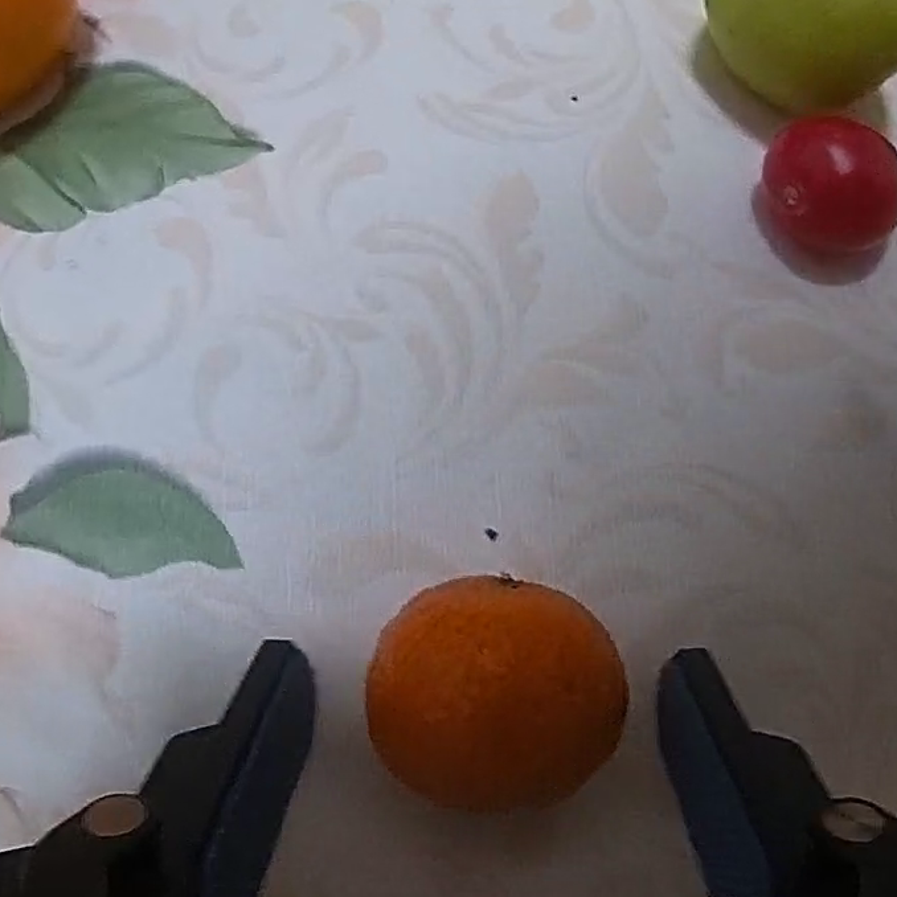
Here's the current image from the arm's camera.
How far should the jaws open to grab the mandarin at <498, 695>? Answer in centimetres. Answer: 3.5 cm
